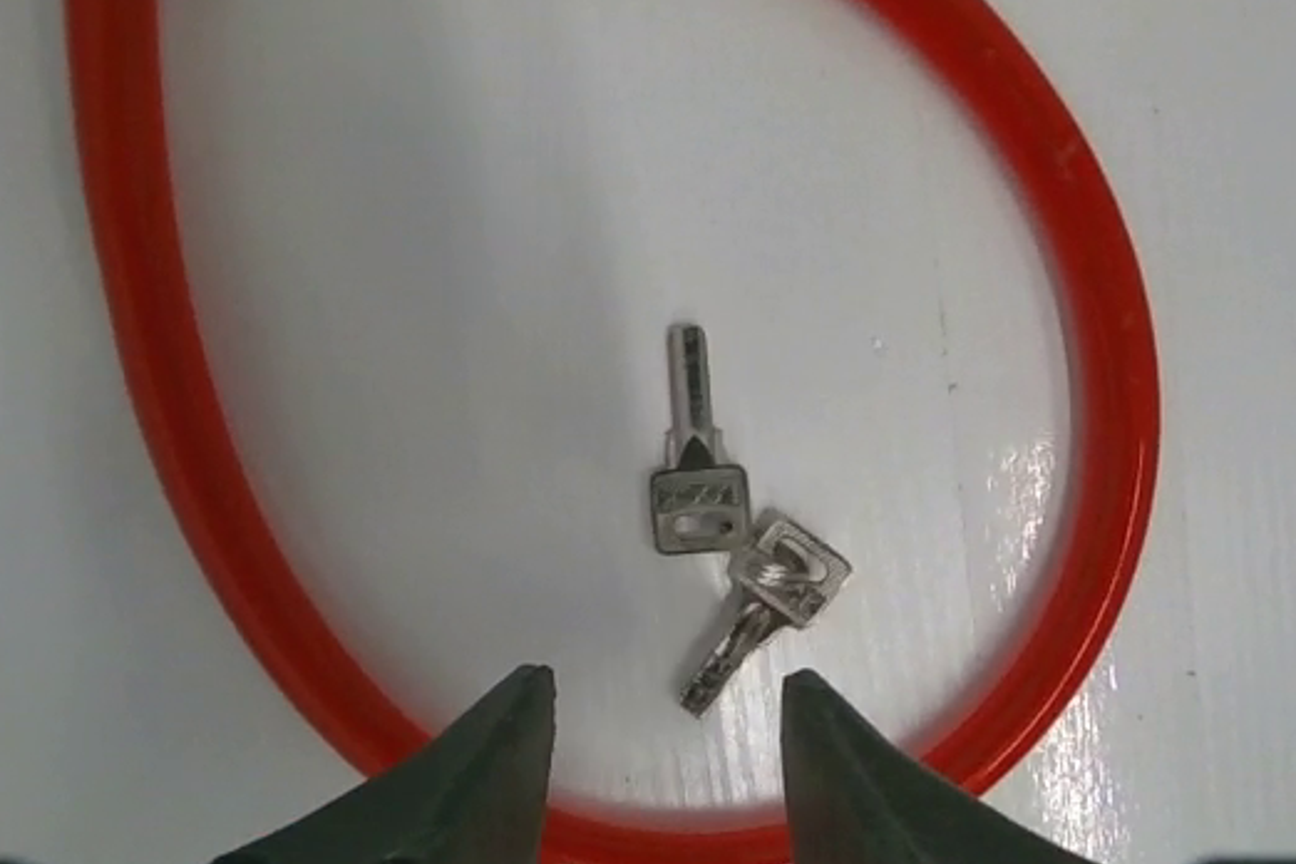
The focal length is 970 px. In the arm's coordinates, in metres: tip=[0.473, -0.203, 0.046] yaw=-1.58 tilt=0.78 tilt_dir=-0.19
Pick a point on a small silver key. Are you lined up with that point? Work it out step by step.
Small silver key: at (788, 577)
Going straight down, the gripper lands at: (633, 650)
Offset right in the picture ≈ 0.029 m
Offset up in the picture ≈ 0.013 m
Picture right, in the arm's axes = (cos(yaw), sin(yaw)) = (cos(-1.58), sin(-1.58)) = (-0.009, -1.000)
Picture up, in the arm's axes = (-sin(yaw), cos(yaw)) = (1.000, -0.009)
Move = offset right × picture right + offset up × picture up = 0.029 × (-0.009, -1.000) + 0.013 × (1.000, -0.009) = (0.013, -0.029) m
Target = tip + move = (0.473, -0.203) + (0.013, -0.029) = (0.486, -0.232) m
Length of the move = √(0.013² + (-0.029)²) = 0.032 m
Lined up (within 0.02 m)? 0.032 ≥ 0.02, so no
